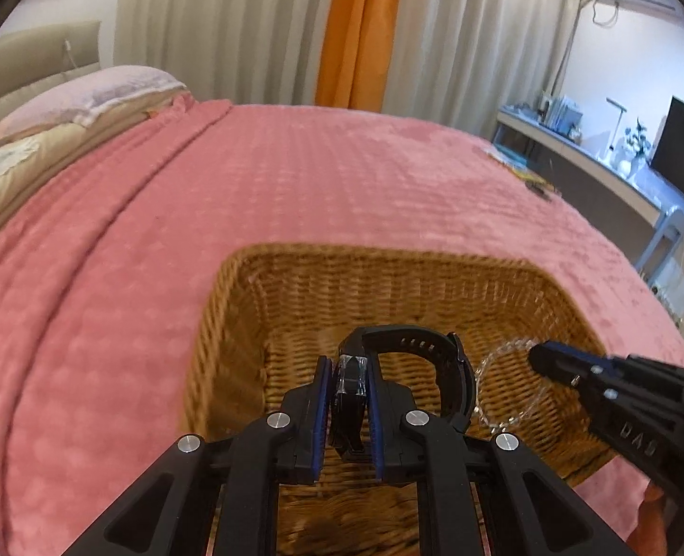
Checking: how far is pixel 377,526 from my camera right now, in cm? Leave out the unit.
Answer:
10.0
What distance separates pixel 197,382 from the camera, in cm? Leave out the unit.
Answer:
11.7
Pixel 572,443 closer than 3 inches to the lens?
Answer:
nope
